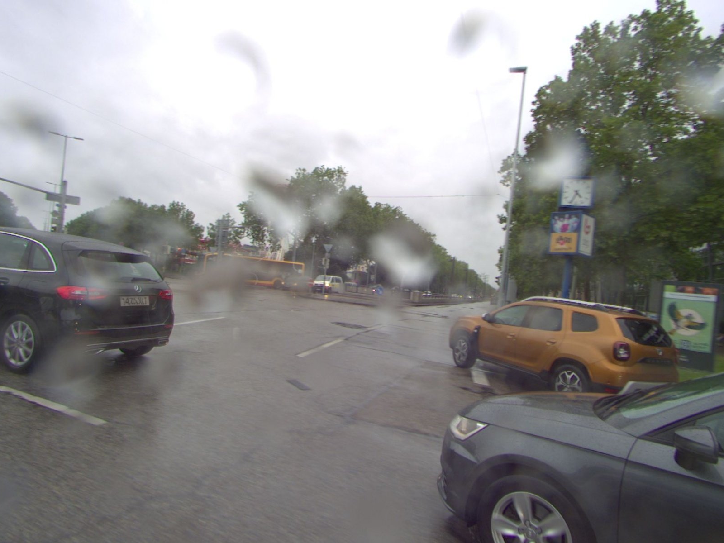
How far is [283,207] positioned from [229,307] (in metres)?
45.5

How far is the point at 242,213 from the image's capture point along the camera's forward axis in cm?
6289

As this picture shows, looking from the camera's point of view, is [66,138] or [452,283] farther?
[452,283]

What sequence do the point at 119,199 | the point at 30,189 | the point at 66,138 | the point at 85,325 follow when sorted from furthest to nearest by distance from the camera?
the point at 119,199 > the point at 66,138 > the point at 30,189 > the point at 85,325

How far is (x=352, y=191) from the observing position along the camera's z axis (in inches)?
2354

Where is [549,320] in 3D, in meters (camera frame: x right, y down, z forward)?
(3.24, 0.82, 7.81)

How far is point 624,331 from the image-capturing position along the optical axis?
21.6 feet

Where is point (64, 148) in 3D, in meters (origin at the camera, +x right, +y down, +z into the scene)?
(-23.71, -9.45, 35.28)

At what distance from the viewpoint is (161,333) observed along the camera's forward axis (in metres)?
5.40

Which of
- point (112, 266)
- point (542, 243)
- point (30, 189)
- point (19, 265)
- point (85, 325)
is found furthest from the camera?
point (30, 189)

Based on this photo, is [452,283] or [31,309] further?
[452,283]

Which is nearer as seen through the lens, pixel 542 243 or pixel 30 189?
pixel 542 243

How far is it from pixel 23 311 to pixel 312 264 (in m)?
57.5

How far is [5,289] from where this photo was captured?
15.6 ft

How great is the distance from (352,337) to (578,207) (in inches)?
331

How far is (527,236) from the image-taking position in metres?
25.0

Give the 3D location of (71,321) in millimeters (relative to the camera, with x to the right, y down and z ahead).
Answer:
(-3021, 501, 4555)

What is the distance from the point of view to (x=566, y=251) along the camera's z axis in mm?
14333

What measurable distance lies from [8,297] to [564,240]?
14.1 metres

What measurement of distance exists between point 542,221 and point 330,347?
17.8 m

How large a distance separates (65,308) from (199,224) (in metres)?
66.0

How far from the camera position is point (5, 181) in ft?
93.9

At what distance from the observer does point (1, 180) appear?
1116 inches
